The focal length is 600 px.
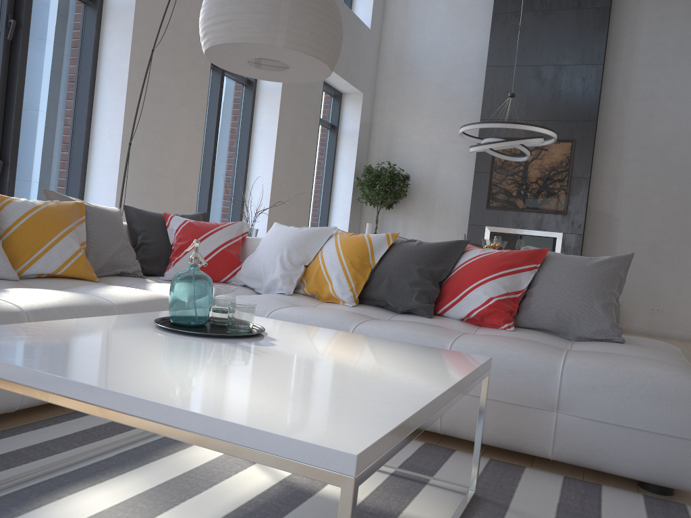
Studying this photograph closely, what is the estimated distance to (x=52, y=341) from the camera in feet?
4.56

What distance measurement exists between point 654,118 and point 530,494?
7.21 metres

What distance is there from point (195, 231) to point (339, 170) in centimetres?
565

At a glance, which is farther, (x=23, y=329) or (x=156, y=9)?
(x=156, y=9)

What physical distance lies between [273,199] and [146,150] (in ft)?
6.91

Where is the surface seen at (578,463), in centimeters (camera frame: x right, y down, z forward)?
(82, 72, 211)

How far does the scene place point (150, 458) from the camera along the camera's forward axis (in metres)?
1.86

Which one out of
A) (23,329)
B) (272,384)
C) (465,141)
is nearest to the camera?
(272,384)

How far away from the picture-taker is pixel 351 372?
1.41 m

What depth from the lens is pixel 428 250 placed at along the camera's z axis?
3066 millimetres

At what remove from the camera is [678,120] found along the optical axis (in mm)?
7615

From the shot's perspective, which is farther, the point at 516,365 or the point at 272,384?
the point at 516,365

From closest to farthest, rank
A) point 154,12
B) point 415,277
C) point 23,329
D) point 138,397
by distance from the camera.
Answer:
point 138,397 < point 23,329 < point 415,277 < point 154,12

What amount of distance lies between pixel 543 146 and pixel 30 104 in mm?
6087

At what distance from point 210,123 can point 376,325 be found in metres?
4.49

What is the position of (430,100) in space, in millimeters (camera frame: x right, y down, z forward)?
(1274, -2362, 8933)

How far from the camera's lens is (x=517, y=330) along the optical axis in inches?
107

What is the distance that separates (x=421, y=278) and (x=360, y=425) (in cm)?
201

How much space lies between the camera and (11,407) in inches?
79.1

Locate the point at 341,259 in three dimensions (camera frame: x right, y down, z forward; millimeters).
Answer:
(-23, 2, 3168)

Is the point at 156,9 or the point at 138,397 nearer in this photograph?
the point at 138,397

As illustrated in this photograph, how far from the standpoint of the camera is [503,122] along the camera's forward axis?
5857 mm

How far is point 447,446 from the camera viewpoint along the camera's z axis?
7.71ft
